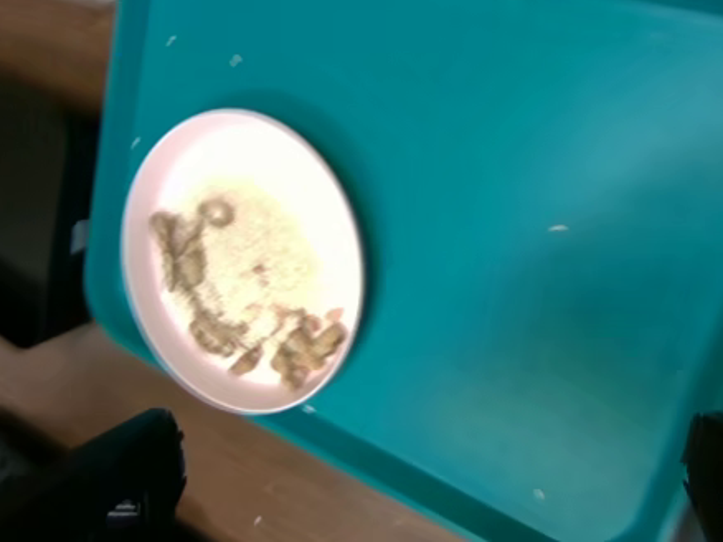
### Please report the distance between the fingertips and the plate at pixel 228,146.
Around 0.286 metres, I'd say.

### What's the vertical misalignment between the gripper heading and the teal tray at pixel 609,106, seen in the wrist cam?
Moving 0.023 metres up aligns it.

### Is the teal tray right of the gripper or left of it?
Easy: right.

### From this vantage point, how far off is the teal tray?
Looks like 0.259 metres.

